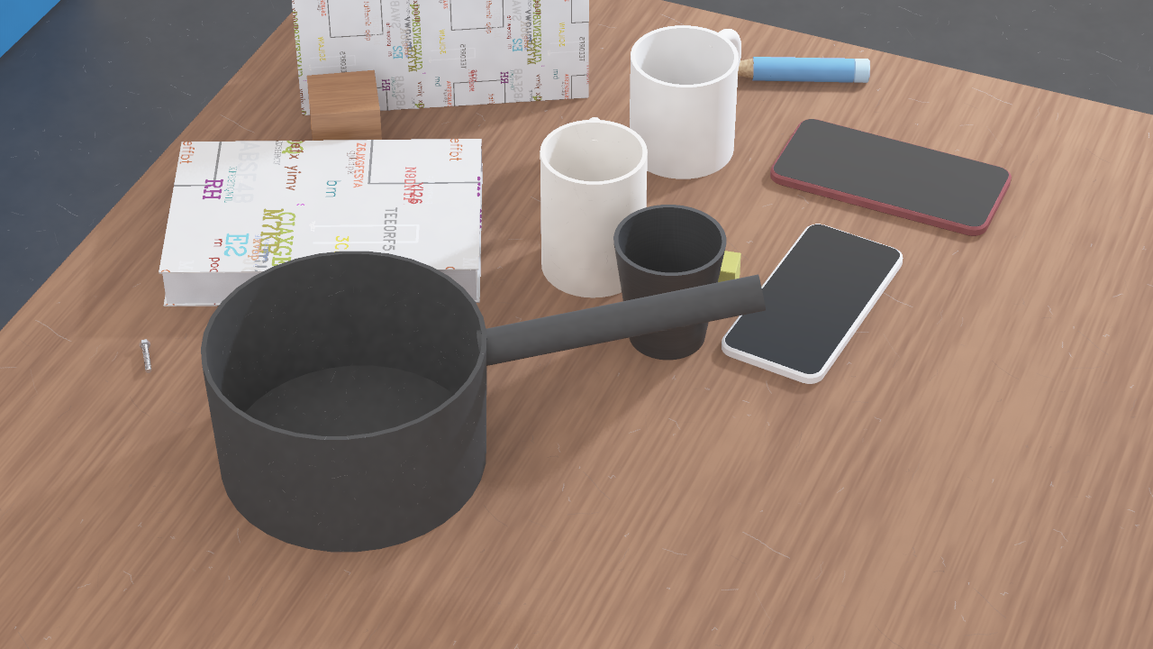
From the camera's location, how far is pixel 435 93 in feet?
5.826

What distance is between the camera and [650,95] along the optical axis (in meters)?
1.683

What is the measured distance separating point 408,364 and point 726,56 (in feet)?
1.124

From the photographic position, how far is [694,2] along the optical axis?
323.4cm

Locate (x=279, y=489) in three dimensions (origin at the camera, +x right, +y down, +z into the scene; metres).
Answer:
(-0.174, 0.097, 1.421)

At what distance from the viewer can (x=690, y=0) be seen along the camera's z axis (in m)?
3.237

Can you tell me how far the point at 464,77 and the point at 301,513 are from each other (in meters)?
0.455

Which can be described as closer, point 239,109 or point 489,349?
point 489,349

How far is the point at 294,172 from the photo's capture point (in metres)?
1.677

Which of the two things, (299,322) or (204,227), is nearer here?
(299,322)

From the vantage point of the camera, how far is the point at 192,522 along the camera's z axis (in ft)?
4.807

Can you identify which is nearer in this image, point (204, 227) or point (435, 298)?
point (435, 298)

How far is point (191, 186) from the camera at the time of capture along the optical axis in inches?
65.59

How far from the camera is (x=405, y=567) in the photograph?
143.7 cm

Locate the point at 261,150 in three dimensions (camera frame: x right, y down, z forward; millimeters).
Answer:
(-220, -122, 1697)

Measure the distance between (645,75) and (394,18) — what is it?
0.190 metres

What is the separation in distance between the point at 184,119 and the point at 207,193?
4.612ft
